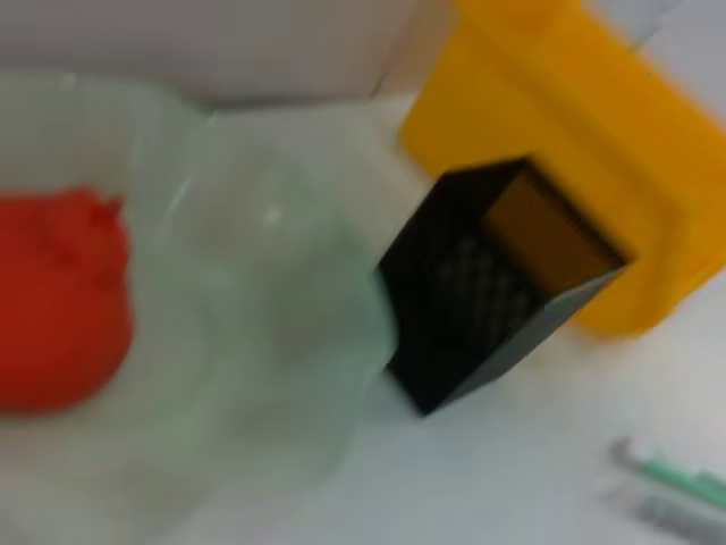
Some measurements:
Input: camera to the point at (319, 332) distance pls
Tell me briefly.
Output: I'd say 32.5 cm.
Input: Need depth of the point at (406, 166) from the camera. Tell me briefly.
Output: Approximately 52.0 cm.
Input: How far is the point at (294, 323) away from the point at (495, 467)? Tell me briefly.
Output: Looks like 13.6 cm.
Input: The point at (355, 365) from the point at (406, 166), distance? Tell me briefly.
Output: Roughly 24.7 cm.
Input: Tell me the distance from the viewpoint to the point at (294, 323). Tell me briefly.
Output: The camera is 33.2 cm from the point at (294, 323).
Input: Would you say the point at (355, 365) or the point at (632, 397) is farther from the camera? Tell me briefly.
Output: I think the point at (632, 397).
